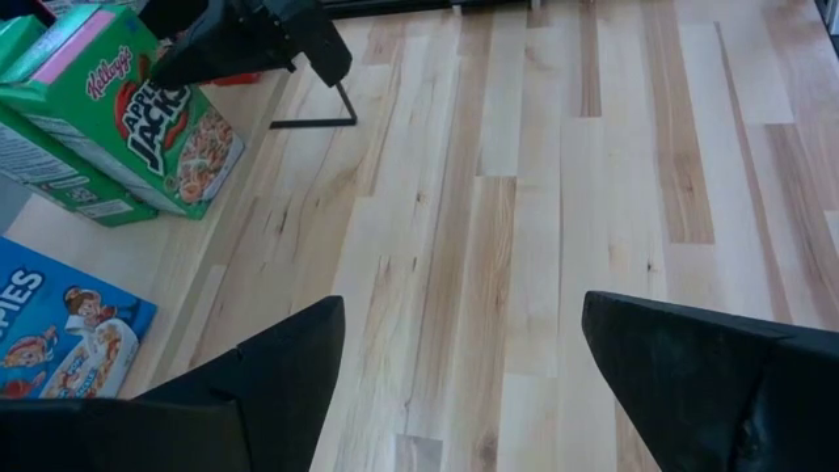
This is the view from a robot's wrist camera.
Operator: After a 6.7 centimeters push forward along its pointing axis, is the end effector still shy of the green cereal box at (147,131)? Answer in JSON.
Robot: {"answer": true}
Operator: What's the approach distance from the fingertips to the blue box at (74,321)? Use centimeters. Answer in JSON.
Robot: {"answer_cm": 10.0}
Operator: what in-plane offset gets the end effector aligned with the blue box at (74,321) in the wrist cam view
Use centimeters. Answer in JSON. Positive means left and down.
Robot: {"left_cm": 19.8, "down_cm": 6.3}
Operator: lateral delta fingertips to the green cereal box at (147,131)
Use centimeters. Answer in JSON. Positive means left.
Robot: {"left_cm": 17.7}
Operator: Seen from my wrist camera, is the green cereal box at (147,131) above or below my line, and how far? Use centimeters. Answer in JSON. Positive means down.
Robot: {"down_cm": -3.0}
